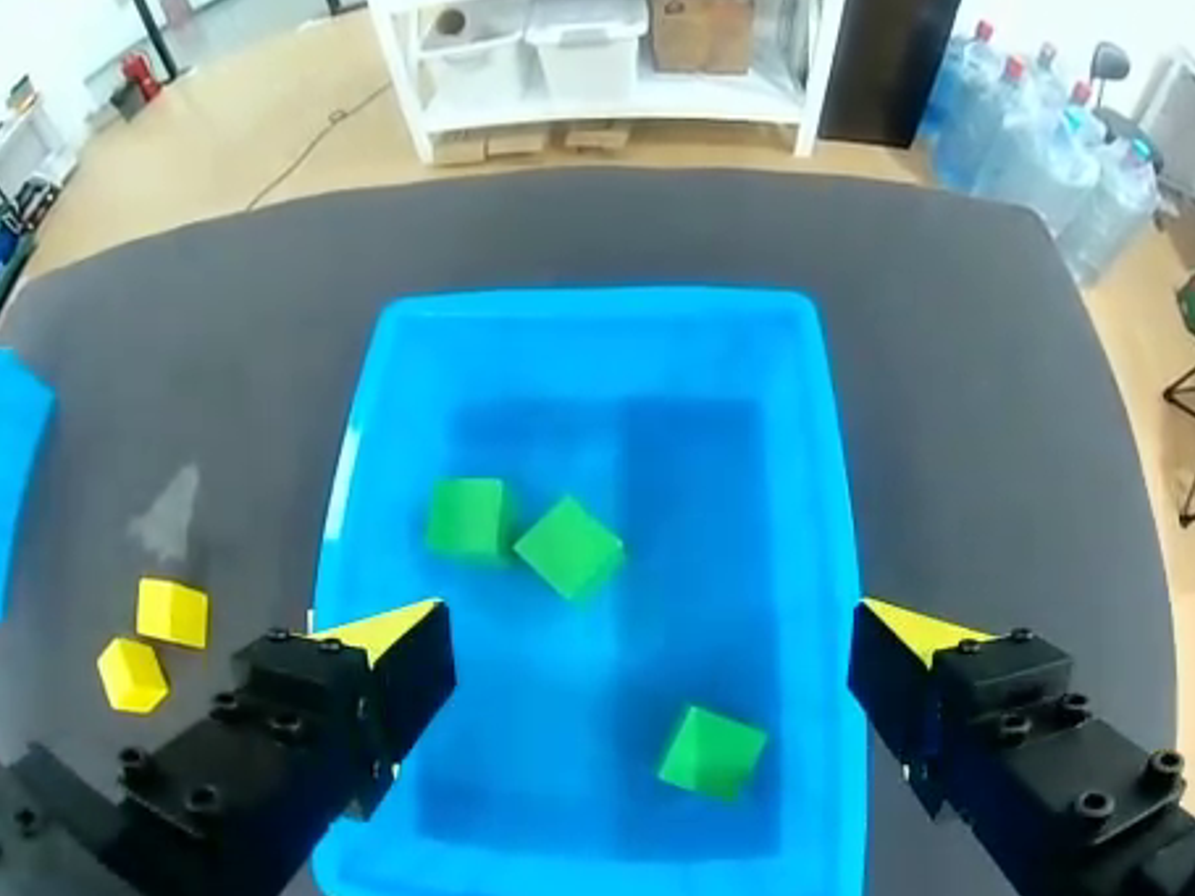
[request] Exceeds 1cm in width: the green cube at column 576, row 553? Return a boolean.
[reply] true
